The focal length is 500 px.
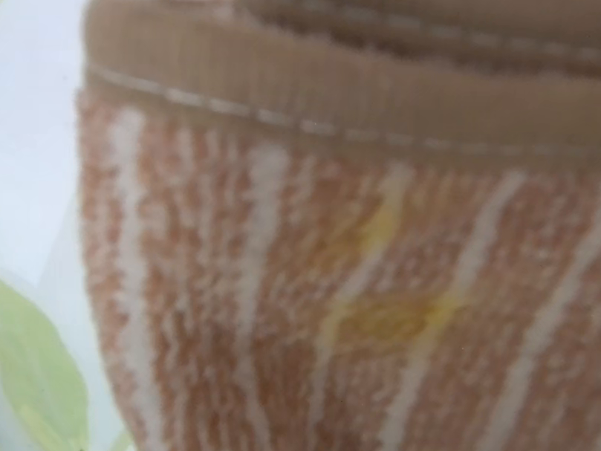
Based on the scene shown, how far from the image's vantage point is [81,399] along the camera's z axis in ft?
0.395

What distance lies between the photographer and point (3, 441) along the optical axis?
0.434ft

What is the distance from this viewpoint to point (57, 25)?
9.6 centimetres

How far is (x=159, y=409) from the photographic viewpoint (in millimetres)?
83

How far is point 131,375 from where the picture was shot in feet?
0.278

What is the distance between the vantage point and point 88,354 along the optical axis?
4.56 inches

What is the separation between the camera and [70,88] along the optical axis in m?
0.099

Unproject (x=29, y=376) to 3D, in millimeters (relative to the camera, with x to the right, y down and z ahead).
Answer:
(-69, 36, 123)

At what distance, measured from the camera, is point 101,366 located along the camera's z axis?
116 millimetres

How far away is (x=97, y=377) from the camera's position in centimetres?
11.7
